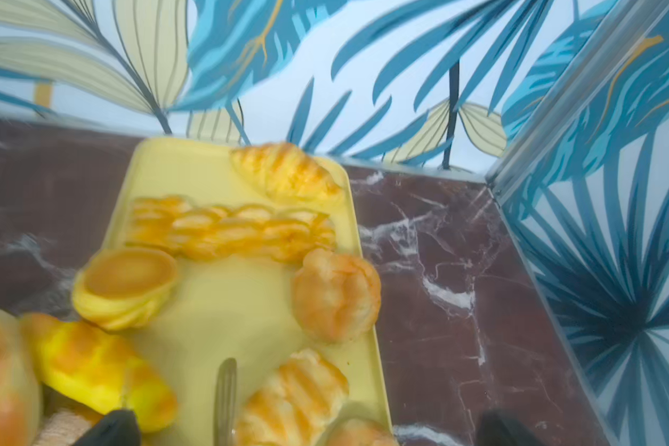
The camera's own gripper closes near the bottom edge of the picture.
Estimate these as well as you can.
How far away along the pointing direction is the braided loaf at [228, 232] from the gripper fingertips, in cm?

26.7 cm

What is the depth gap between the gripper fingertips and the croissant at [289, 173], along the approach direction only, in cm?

34.1 cm

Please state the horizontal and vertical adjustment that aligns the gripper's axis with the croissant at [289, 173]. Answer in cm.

left: 2.2 cm / down: 5.2 cm

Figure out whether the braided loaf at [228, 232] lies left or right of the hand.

left

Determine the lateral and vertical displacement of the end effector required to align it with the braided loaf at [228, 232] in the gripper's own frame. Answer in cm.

left: 8.2 cm / down: 8.6 cm

